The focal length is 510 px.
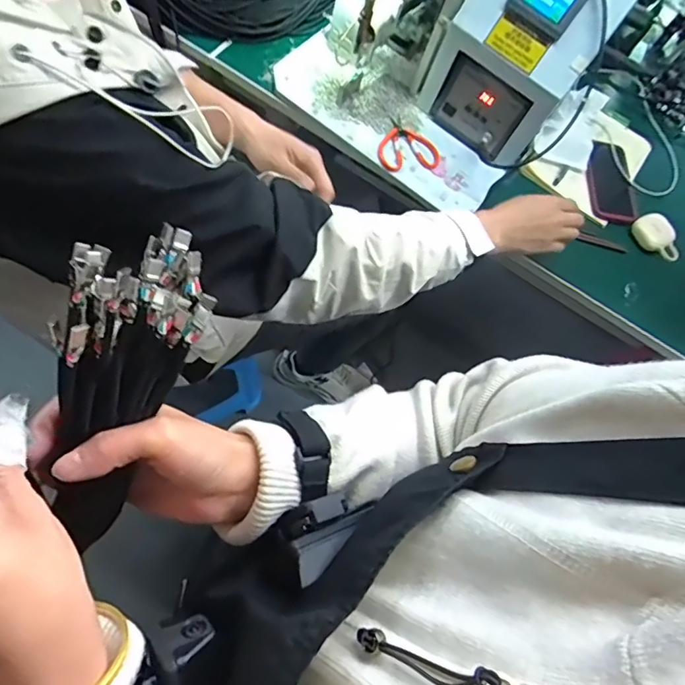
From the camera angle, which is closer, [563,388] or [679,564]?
[679,564]

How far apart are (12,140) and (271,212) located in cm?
21.3

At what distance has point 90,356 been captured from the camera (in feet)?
0.84

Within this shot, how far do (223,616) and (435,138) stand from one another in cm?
78.6

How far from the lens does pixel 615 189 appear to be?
2.853ft

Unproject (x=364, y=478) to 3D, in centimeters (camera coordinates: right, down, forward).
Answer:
(1.4, 8.9, 33.4)

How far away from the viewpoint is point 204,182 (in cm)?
44.2

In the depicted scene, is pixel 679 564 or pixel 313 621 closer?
pixel 679 564

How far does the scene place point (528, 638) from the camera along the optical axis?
19.5cm

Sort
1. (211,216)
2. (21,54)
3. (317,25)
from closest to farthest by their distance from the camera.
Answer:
(21,54)
(211,216)
(317,25)

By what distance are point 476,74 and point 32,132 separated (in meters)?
0.64

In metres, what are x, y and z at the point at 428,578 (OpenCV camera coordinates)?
(0.040, 0.110, 0.239)

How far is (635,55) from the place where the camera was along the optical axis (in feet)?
3.31

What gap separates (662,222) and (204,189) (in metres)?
0.76

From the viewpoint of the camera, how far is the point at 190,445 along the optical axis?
27.6cm

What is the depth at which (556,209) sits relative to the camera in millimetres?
714

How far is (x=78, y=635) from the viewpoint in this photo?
8.29 inches

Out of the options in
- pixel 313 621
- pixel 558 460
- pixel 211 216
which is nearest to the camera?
pixel 313 621

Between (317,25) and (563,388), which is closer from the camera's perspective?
(563,388)

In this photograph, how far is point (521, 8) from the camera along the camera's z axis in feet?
2.27

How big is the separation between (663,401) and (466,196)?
65.5 centimetres

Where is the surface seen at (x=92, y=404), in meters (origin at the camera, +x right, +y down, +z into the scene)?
(-0.128, 0.031, 0.261)

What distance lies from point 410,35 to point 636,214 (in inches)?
19.09
